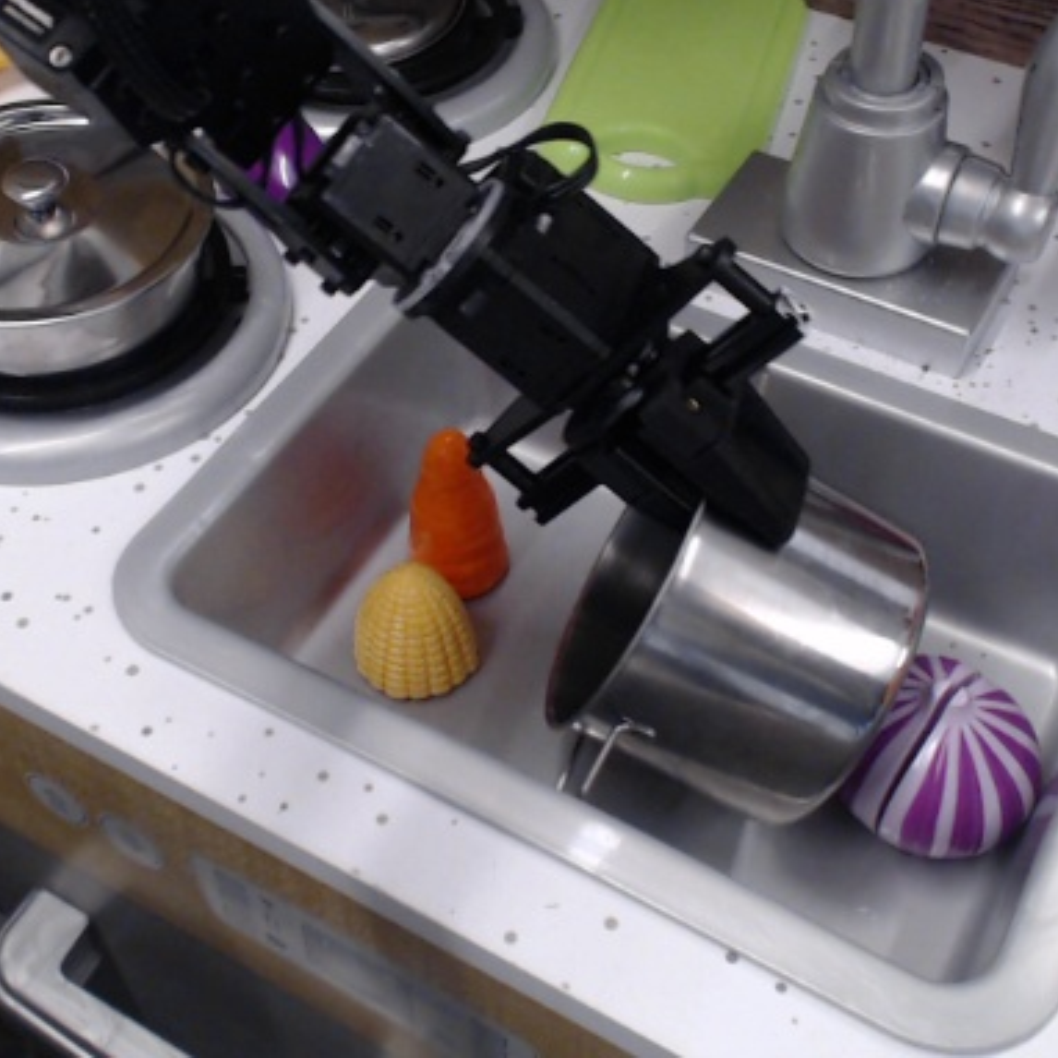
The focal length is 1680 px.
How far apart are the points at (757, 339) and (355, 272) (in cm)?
9.6
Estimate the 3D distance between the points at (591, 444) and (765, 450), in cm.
4.5
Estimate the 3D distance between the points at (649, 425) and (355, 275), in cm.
7.9
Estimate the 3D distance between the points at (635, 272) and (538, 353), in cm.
3.7
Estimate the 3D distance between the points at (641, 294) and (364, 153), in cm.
7.7
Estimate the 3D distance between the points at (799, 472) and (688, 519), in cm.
3.1
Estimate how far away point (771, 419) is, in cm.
42.7
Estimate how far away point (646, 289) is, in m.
0.41
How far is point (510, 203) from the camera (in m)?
0.40
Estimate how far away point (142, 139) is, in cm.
34.6
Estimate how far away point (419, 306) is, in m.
0.40
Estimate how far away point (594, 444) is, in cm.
42.2
